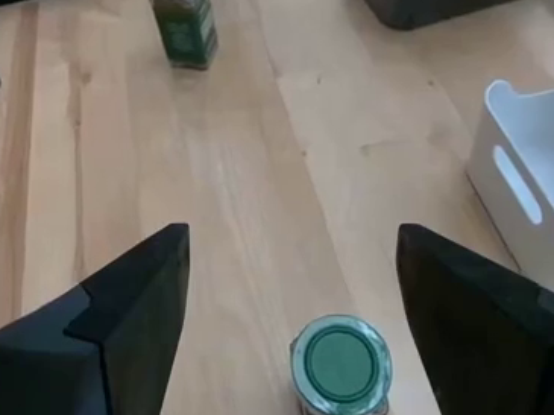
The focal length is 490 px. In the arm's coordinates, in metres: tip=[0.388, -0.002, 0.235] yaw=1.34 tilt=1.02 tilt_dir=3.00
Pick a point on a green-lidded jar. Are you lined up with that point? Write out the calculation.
Green-lidded jar: at (340, 368)
Going straight down, the gripper lands at: (317, 383)
Offset right in the image: about 0.011 m
Offset up in the image: about 0.006 m
Image right, in the arm's axes = (cos(yaw), sin(yaw)) = (cos(1.34), sin(1.34)) = (0.229, 0.973)
Image up, in the arm's axes = (-sin(yaw), cos(yaw)) = (-0.973, 0.229)
Move = offset right * image right + offset up * image up = 0.011 * (0.229, 0.973) + 0.006 * (-0.973, 0.229) = (-0.003, 0.012) m
Goal = tip + move = (0.388, -0.002) + (-0.003, 0.012) = (0.385, 0.010) m
Distance to move = sqrt((-0.003)^2 + 0.012^2) = 0.012 m
Lined up (within 0.02 m)? 0.012 < 0.02, so yes
